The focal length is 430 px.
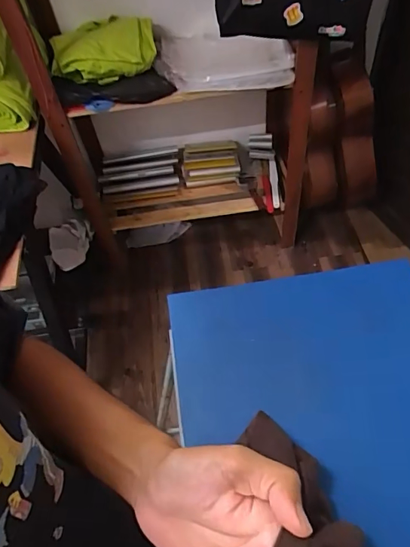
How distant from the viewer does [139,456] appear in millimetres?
289

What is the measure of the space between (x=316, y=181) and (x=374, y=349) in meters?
1.081

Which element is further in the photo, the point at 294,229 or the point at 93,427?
the point at 294,229

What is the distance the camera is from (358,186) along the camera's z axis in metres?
1.657

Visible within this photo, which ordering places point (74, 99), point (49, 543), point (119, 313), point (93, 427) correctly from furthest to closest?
1. point (119, 313)
2. point (74, 99)
3. point (93, 427)
4. point (49, 543)

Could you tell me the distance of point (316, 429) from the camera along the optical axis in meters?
0.835

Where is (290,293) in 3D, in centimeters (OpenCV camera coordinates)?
(16.7, 3.9, 84.1)

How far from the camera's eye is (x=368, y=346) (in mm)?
804

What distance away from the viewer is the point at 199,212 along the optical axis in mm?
1780

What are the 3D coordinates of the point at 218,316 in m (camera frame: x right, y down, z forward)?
(0.028, 0.087, 0.880)

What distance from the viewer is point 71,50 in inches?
51.88

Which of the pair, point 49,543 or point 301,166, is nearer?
point 49,543

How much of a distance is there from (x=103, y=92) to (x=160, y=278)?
98.6cm

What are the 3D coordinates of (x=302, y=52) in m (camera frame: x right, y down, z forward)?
(0.272, -0.616, 1.199)

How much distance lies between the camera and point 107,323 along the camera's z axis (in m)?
1.890

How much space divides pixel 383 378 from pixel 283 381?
18.7 centimetres

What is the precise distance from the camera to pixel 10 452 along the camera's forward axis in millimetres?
259

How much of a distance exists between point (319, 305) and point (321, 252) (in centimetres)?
120.4

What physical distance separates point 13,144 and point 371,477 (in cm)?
127.6

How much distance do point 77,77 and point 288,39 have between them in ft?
2.088

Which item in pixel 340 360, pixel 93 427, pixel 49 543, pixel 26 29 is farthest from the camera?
pixel 26 29

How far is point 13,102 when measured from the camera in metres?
1.222
